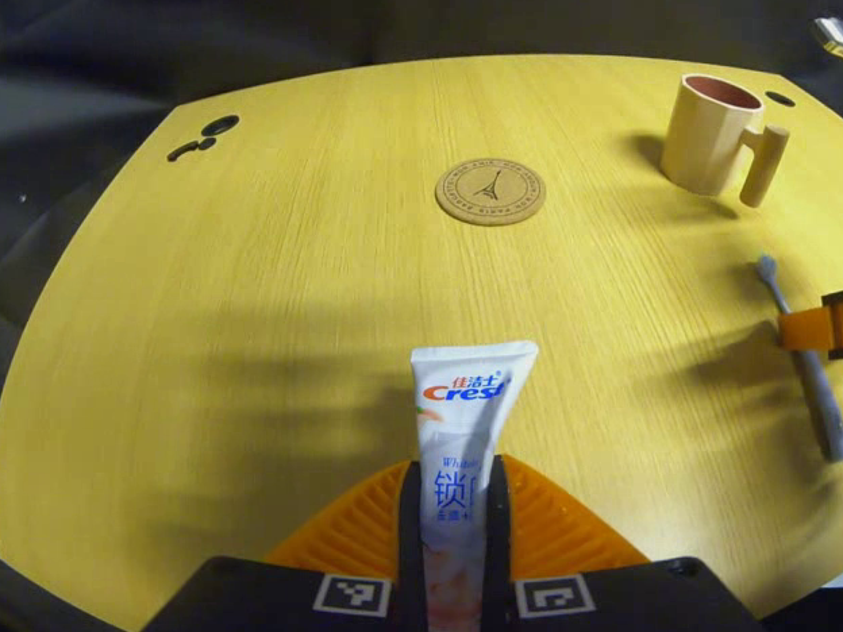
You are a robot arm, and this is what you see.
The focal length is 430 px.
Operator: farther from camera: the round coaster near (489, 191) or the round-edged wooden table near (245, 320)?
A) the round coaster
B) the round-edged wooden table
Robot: A
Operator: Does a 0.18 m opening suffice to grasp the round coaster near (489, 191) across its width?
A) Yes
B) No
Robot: A
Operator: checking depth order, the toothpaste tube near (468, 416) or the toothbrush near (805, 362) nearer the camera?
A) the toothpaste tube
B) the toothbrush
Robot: A
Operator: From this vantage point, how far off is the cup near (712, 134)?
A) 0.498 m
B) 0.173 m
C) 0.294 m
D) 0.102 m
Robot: C
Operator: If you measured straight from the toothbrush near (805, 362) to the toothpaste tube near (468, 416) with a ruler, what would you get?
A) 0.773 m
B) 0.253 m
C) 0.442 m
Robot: B
